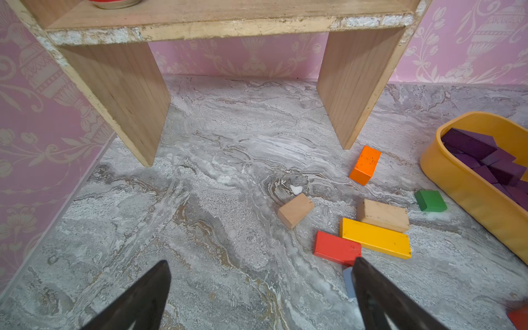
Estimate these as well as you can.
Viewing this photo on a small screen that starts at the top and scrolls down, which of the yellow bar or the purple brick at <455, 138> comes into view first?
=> the purple brick
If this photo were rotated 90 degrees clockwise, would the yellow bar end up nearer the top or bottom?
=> bottom
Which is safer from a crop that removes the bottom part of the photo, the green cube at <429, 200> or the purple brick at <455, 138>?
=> the purple brick
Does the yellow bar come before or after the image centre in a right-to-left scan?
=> before
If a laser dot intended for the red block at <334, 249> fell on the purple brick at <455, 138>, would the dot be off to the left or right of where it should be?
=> right
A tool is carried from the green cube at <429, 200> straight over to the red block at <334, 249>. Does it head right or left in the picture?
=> left
